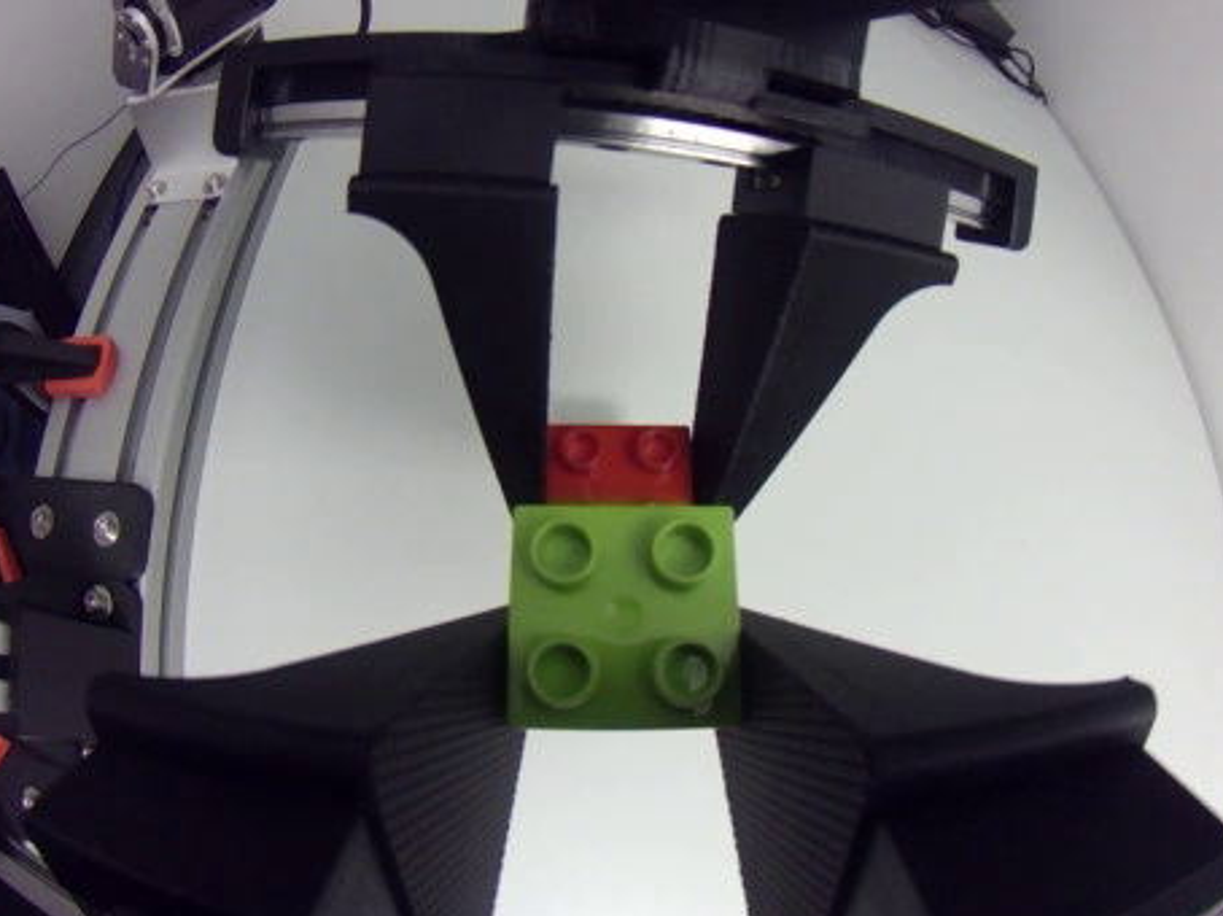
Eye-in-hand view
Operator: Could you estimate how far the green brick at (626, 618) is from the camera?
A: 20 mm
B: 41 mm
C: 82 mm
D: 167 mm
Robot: C
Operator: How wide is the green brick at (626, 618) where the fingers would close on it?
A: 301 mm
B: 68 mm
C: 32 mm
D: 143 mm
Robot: C
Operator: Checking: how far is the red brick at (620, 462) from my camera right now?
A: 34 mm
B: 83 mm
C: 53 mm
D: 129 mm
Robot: D
